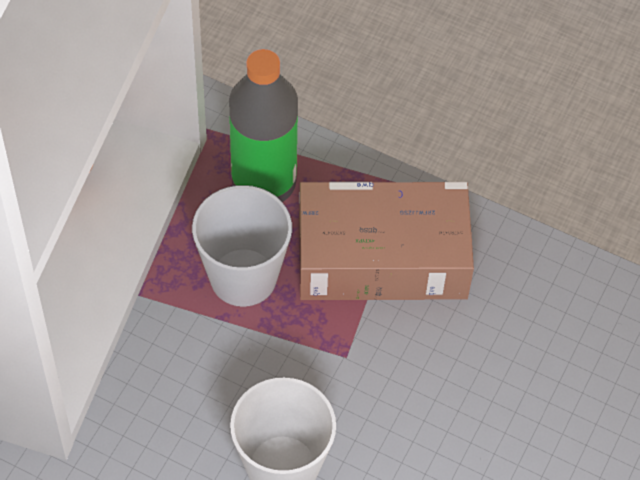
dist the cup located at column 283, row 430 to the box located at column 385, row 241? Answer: 0.20 m
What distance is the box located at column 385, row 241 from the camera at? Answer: 1.64 m
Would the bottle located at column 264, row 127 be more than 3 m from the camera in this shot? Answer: no
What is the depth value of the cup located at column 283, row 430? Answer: 1.59 m
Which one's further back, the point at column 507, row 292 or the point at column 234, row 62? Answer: the point at column 234, row 62
